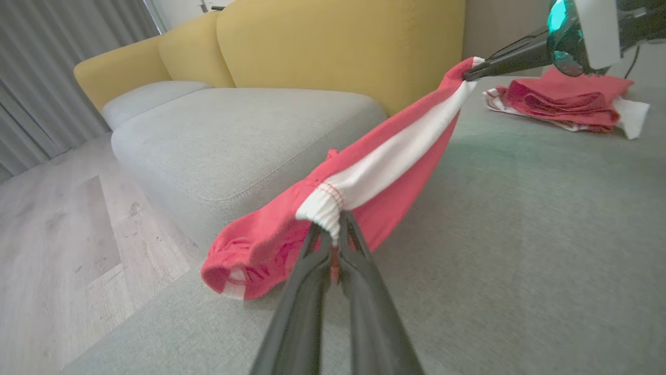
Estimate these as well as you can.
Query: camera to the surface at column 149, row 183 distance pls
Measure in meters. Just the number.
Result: 0.713
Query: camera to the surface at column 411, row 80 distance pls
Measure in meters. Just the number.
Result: 0.685
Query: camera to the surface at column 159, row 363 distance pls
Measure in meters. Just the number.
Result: 0.202
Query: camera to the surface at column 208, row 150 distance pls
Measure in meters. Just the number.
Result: 0.585
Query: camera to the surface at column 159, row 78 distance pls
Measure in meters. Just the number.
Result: 2.089
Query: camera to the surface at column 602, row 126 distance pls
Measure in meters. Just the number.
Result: 0.295
